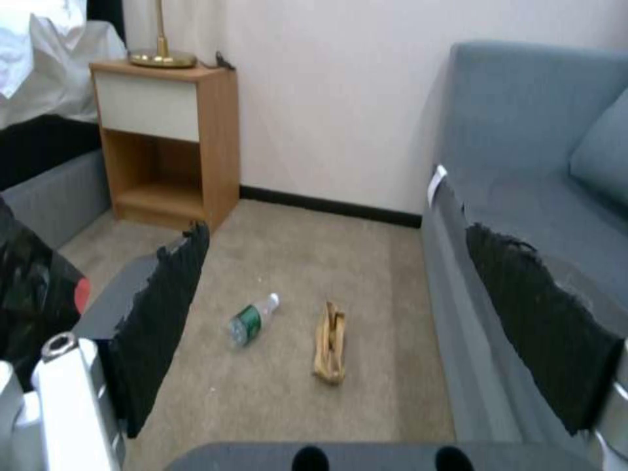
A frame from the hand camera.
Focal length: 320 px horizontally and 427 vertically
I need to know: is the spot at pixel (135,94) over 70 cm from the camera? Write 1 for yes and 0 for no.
1

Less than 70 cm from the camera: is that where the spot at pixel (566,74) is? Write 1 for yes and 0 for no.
0

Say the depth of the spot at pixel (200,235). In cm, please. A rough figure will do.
Somewhere near 12 cm.

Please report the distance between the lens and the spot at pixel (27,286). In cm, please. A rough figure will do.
33 cm.

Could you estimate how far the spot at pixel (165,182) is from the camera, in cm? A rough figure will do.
I'd estimate 138 cm.

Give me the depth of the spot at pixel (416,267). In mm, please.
About 1184 mm from the camera.

